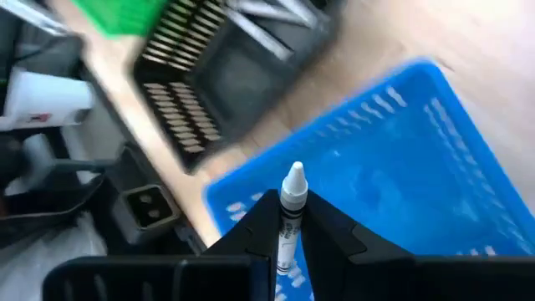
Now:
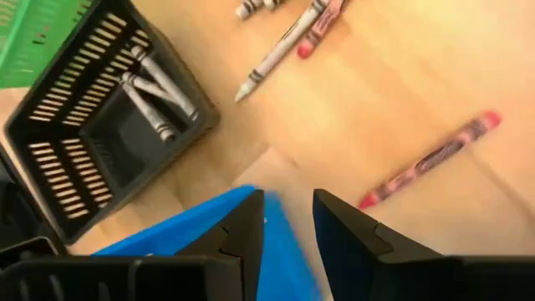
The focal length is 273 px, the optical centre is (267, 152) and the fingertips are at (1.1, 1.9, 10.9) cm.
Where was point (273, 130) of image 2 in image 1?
[409, 30]
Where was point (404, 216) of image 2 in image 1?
out of view
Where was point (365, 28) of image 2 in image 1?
out of view
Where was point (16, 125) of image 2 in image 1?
[135, 67]
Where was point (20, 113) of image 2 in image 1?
[140, 53]
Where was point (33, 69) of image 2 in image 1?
[137, 20]
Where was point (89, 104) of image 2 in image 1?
[196, 46]
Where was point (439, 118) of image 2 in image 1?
out of view
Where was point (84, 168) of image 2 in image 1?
[194, 110]
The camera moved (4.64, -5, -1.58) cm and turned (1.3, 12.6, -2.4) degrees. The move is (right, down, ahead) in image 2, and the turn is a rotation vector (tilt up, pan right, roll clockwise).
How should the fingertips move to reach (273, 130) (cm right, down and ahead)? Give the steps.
In image 1: (409, 30)
Lens distortion: small
Corrected for the turn = (409, 30) rotated by (-1.3, -12.6, 2.4) degrees = (343, 51)
Shift in y = 51 − 130 = -79 px
Pixels from centre = 51 − 152 = -101 px
Depth = (focal length × move down − pixels from centre × move ahead) ÷ shift = (273 × (-5) − (-101) × (-1.58)) ÷ (-79) = (-1365 − 159.58) ÷ (-79) = -1524.58 ÷ (-79) = 19.3 cm
Right of the camera = (x − centre x) × depth ÷ focal length = (273 − 267) × 19.3 ÷ 273 = 0.4 cm
Down from the camera = (y − centre y) × depth ÷ focal length = (130 − 152) × 19.3 ÷ 273 = -1.6 cm
From the fingertips = (right, down, depth) − fingertips = (0.4, -1.6, 19.3) − (1.1, 1.9, 10.9) = (-0.7, -3.5, 8.4) cm
Would the fingertips close on that exact spot? no
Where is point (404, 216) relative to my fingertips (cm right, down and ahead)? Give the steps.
In image 1: out of view, so can't triangulate
Depth ≈ 16.5 cm
Right of the camera = (x − centre x) × depth ÷ focal length = (404 − 267) × 16.5 ÷ 273 = 8.3 cm
Down from the camera = (y − centre y) × depth ÷ focal length = (216 − 152) × 16.5 ÷ 273 = 3.9 cm
From the fingertips = (right, down, depth) − fingertips = (8.3, 3.9, 16.5) − (1.1, 1.9, 10.9) = (7.2, 2.0, 5.6) cm
Would the fingertips close on that exact spot? no
